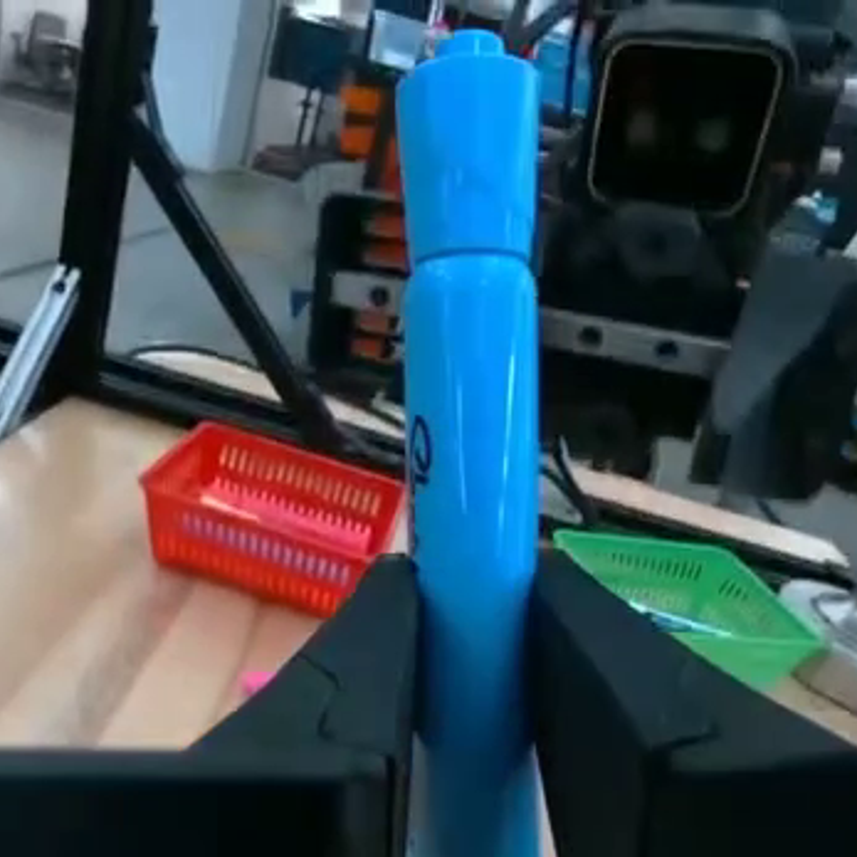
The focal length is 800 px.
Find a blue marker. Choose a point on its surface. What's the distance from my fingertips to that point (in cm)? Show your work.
Where the fingertips would meet: pixel (456, 585), depth: about 10.9 cm
Blue marker: pixel (470, 95), depth: about 9.3 cm
Forward = object depth - fingertip depth = 9.3 - 10.9 = -1.6 cm
Right of the fingertips: about 0.0 cm
Down from the fingertips: about -6.0 cm
Distance = sqrt(forward^2 + right^2 + down^2) = sqrt((-1.6)^2 + 0.0^2 + (-6.0)^2) = 6.2 cm
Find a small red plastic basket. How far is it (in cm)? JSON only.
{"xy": [263, 542], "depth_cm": 46.7}
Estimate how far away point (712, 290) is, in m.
0.212
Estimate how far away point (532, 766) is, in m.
0.095
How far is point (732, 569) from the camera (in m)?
0.581
